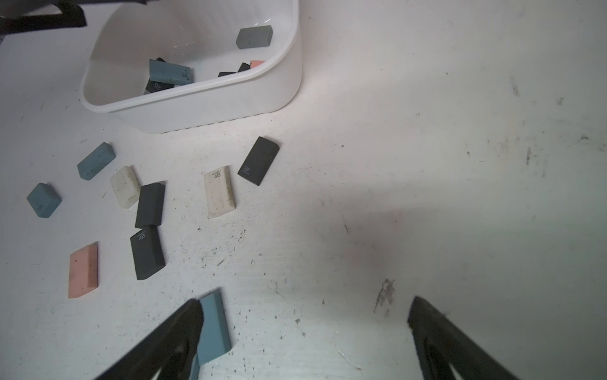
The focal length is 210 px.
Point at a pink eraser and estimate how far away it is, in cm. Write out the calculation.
Pixel: (83, 259)
Opposite edges: (69, 270), (97, 270)
Span in pixels = 97 − 69 = 28 px
True span ≈ 2.9 cm
Depth = focal length × true span / span in pixels = 210 × 2.9 / 28 = 21.8 cm
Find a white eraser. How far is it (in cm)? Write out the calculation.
Pixel: (218, 185)
Opposite edges: (214, 170), (222, 214)
Span in pixels = √((222 − 214)² + (214 − 170)²) = 45 px
True span ≈ 4.6 cm
Depth = focal length × true span / span in pixels = 210 × 4.6 / 45 = 21.5 cm
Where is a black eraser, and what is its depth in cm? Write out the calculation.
Pixel: (264, 151)
Opposite edges: (248, 179), (270, 140)
Span in pixels = √((270 − 248)² + (179 − 140)²) = 45 px
True span ≈ 4.5 cm
Depth = focal length × true span / span in pixels = 210 × 4.5 / 45 = 21.0 cm
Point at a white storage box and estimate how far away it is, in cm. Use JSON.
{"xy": [186, 32], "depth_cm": 30.5}
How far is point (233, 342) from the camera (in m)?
0.180
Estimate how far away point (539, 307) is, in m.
0.144
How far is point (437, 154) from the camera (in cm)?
19.0
